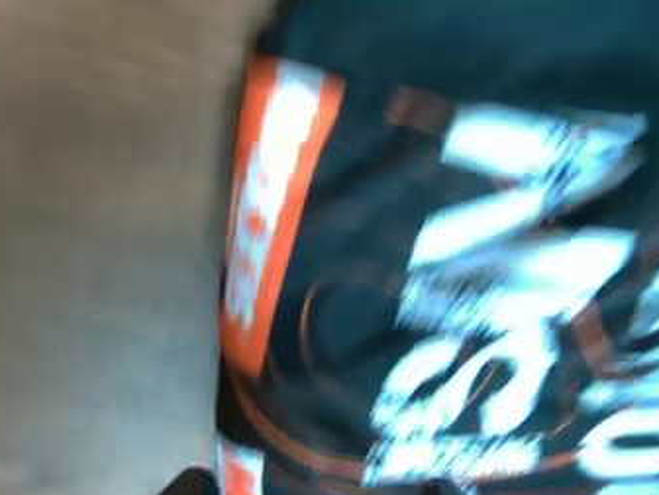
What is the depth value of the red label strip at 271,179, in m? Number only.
0.157
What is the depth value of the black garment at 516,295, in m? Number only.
0.172
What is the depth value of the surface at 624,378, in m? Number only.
0.181
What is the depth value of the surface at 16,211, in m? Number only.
0.180
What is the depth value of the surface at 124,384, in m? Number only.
0.200
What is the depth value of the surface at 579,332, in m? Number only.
0.177
